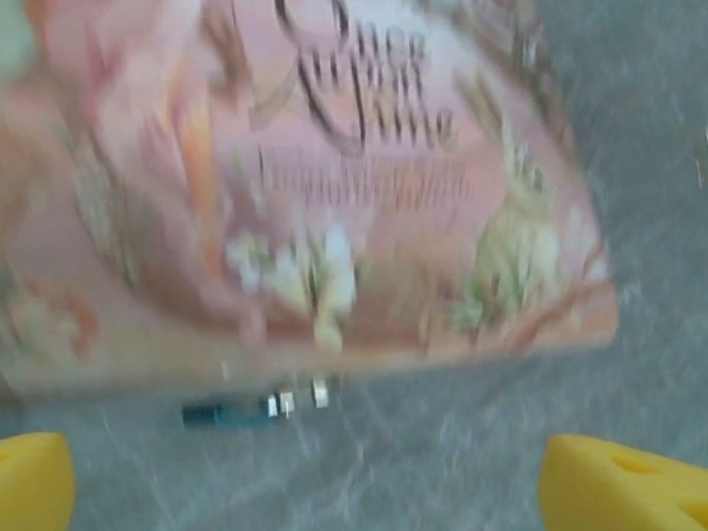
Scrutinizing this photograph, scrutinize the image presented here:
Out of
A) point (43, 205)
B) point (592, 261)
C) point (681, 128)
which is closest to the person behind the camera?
point (43, 205)

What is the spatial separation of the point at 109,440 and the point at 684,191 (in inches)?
16.24

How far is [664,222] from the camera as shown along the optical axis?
1.355 ft

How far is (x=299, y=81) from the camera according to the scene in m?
0.170

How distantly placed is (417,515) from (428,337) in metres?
0.116

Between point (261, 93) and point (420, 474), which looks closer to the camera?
point (261, 93)

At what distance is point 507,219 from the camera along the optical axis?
0.201 metres

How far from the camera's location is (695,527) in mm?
69

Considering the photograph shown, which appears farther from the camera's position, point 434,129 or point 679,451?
point 679,451

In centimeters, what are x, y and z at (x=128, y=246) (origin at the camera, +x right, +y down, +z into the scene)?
(-5.1, -0.4, 13.0)

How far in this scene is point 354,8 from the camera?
0.190 meters

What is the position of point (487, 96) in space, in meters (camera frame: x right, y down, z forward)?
(0.047, -0.060, 0.213)

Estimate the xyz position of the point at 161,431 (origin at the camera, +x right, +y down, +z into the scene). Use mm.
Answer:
(-67, 58, 204)

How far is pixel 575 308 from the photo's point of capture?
0.676 feet

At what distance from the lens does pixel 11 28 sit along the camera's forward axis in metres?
0.127

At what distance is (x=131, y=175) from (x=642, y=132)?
396mm

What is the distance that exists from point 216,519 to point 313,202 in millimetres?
121

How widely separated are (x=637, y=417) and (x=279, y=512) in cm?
21.8

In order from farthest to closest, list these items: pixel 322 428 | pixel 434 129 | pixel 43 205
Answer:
pixel 322 428 → pixel 434 129 → pixel 43 205

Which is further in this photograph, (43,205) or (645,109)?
(645,109)

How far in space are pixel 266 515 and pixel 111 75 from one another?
160 mm

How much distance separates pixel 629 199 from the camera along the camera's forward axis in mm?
399

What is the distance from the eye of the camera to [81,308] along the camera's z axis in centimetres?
12.1
